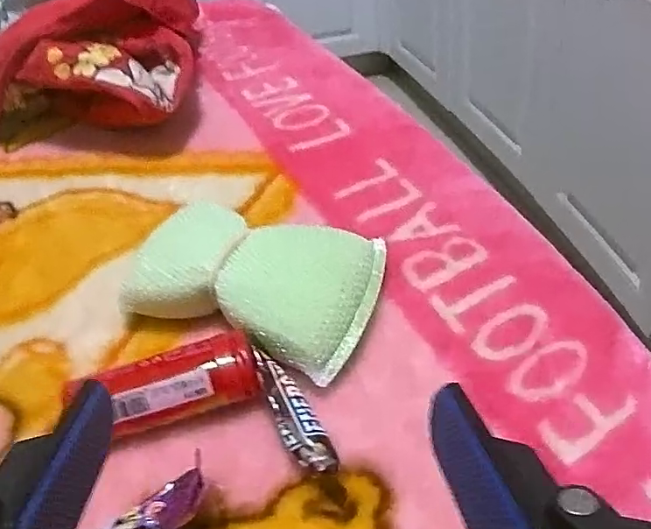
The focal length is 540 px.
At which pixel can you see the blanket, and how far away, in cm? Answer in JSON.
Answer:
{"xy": [452, 294], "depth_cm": 28.5}

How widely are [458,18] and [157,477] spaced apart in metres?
1.191

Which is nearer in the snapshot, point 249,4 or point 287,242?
point 287,242

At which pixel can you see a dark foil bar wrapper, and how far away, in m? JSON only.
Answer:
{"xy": [299, 421], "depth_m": 0.210}

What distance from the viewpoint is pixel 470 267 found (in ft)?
0.981

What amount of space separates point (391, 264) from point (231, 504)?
15.8cm

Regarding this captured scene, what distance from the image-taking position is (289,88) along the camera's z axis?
0.471 m

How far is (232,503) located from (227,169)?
0.799ft

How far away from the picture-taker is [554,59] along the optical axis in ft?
2.794

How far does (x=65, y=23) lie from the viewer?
38.5 centimetres

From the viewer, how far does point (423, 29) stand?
131.7cm

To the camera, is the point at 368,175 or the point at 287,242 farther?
the point at 368,175

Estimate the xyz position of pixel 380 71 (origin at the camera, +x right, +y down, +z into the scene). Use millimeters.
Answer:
(186, -623, 1664)

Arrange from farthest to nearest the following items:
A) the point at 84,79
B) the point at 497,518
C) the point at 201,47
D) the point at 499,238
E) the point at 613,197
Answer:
the point at 613,197 → the point at 201,47 → the point at 84,79 → the point at 499,238 → the point at 497,518

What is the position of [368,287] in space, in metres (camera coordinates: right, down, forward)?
(0.022, 0.012, 0.272)

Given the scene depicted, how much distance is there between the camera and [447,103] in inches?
52.67

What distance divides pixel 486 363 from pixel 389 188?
146 millimetres

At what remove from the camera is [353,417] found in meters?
0.236

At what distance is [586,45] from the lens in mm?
752

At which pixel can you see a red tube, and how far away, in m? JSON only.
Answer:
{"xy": [181, 382], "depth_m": 0.224}

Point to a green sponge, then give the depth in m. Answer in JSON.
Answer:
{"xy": [260, 285], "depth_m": 0.253}
